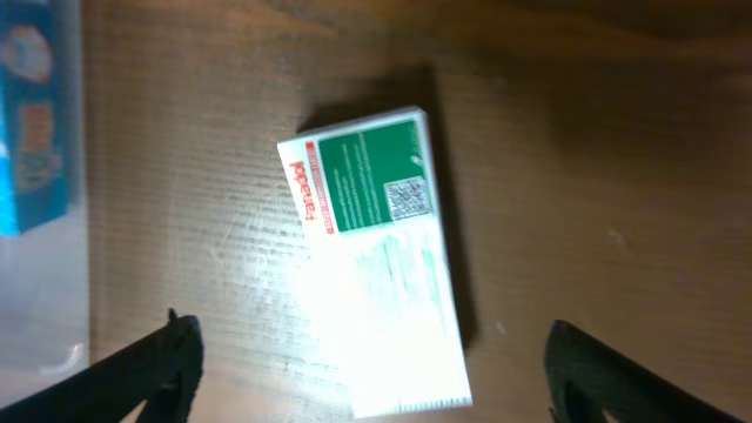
Compared with the jaws, is the blue box at 32,133 on the left or the right? Left
you need to point at the blue box at 32,133 - up or down in your camera picture? Up
From the tips of the fingers, how far forward along the approach axis is the blue box at 32,133? 71mm
